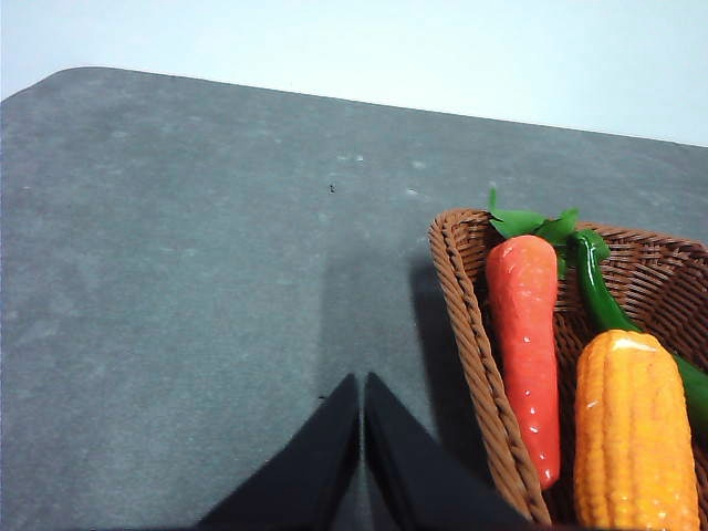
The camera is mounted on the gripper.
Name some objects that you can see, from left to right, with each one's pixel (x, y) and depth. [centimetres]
red carrot: [521, 272], 28.3 cm
green chili pepper: [590, 248], 32.0 cm
yellow corn cob: [634, 468], 19.2 cm
brown wicker basket: [660, 281], 35.0 cm

